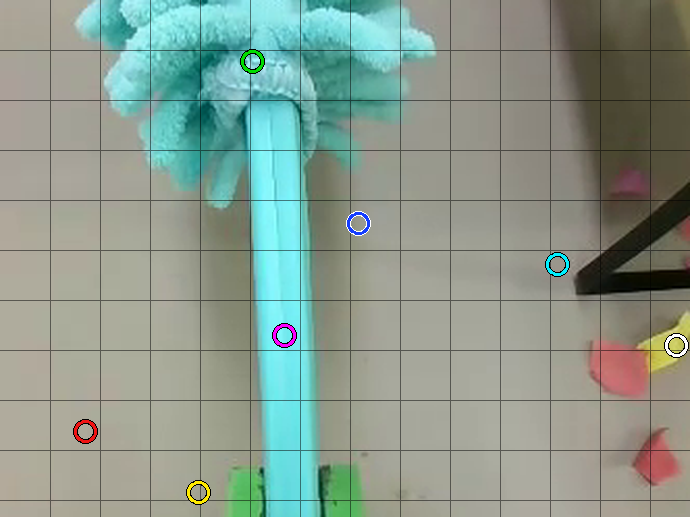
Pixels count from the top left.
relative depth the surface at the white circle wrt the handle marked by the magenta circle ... 22.0 cm
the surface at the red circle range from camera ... 35.0 cm
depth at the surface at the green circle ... 13.4 cm
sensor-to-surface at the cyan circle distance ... 36.2 cm
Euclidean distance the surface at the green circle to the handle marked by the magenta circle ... 5.0 cm
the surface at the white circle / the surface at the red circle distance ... 29.3 cm
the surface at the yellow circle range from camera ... 34.0 cm
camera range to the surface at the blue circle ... 37.3 cm
